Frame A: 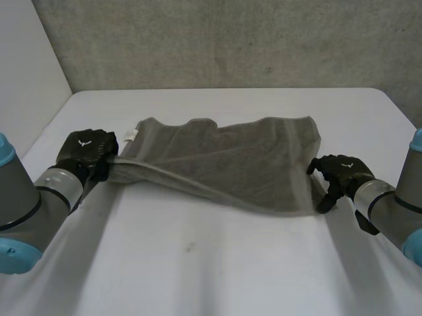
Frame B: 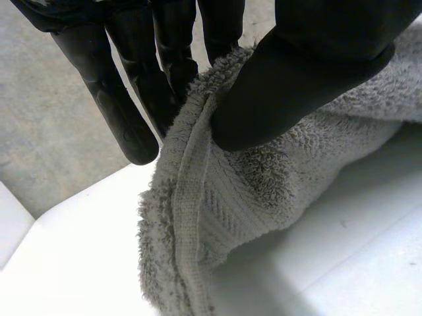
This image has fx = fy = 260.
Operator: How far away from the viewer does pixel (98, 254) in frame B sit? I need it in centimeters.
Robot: Around 34.1 cm.
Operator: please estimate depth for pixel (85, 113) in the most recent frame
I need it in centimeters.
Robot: Somewhere near 58.9 cm.
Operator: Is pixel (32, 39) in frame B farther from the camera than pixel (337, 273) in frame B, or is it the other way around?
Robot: Pixel (32, 39) in frame B is the farther one.
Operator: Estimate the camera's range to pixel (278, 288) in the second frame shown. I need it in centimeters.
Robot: It's roughly 16.9 cm from the lens.
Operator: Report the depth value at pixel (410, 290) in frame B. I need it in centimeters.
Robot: I'd estimate 13.8 cm.
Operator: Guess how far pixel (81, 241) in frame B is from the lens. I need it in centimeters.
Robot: About 39.4 cm from the camera.
